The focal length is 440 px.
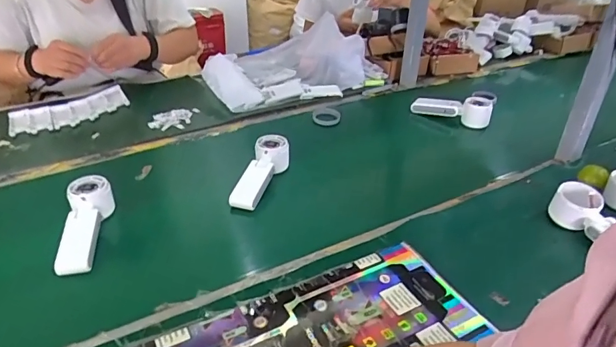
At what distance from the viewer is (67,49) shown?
3.122ft

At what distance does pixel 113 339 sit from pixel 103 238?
229 millimetres

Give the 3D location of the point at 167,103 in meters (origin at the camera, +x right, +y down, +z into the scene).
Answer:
(-0.320, -0.161, 1.007)

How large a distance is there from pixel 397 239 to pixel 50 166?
637mm

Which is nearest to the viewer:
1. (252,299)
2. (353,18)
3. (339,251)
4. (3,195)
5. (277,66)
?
(252,299)

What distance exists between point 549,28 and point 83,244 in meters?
1.330

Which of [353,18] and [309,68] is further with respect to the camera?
[353,18]

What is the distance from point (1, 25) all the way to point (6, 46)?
4.9cm

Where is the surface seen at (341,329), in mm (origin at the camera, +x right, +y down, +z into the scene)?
(38, 176, 496)

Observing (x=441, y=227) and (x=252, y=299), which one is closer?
(x=252, y=299)

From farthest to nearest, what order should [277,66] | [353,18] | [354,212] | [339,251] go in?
1. [353,18]
2. [277,66]
3. [354,212]
4. [339,251]

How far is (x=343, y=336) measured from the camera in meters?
0.488

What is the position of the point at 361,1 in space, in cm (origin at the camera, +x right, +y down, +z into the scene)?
(14.9, -48.6, 124.5)

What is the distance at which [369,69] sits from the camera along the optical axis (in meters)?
1.090

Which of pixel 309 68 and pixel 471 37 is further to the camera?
pixel 471 37

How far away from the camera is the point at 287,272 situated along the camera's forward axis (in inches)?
22.22

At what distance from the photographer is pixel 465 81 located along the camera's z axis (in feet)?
3.818

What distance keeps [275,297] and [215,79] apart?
0.665 meters

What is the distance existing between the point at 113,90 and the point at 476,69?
91.5 cm

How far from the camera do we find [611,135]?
1.195 metres

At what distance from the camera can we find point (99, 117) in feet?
3.110

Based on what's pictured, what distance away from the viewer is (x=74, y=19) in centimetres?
108.8

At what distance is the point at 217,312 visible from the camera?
1.663 ft
